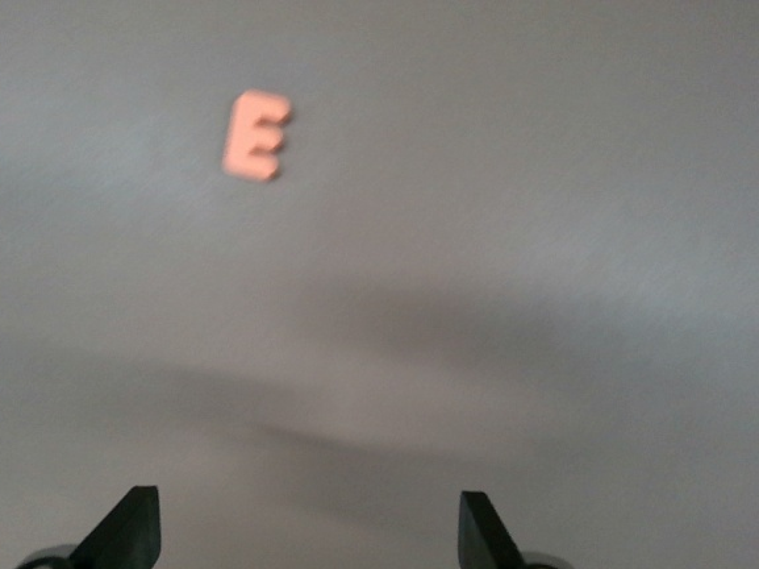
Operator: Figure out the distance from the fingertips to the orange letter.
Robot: 14.8 cm
